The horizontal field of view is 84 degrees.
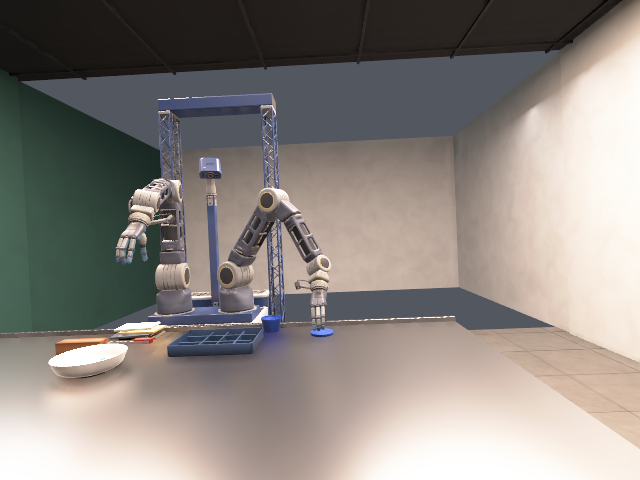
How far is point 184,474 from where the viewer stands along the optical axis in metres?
0.525

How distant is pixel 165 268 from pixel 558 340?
13.325ft

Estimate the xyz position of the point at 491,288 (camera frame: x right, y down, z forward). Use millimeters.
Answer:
(2893, 818, 5961)

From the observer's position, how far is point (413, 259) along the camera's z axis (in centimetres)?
750.3

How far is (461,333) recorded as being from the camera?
116.6 centimetres

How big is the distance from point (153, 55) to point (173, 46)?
0.311 m

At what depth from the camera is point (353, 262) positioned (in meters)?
7.539

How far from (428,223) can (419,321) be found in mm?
6482

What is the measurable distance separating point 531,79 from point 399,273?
13.755 feet

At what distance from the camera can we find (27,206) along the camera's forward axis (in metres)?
4.167

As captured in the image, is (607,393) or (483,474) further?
(607,393)

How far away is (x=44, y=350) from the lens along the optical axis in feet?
3.889

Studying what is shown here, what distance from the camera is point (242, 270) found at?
1.466 meters

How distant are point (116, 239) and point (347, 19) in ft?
16.180

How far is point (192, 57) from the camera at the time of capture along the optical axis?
374.6 centimetres

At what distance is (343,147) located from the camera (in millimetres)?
7505

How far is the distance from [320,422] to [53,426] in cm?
51.6

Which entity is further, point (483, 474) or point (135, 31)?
point (135, 31)

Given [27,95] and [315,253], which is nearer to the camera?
[315,253]

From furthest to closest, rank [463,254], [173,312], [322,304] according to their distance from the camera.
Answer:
[463,254]
[173,312]
[322,304]

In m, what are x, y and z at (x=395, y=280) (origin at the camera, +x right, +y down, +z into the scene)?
(1.607, 0.862, 7.521)

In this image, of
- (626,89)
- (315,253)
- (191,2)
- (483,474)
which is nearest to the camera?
(483,474)

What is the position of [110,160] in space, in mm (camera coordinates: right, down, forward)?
(-3444, -1307, 5810)
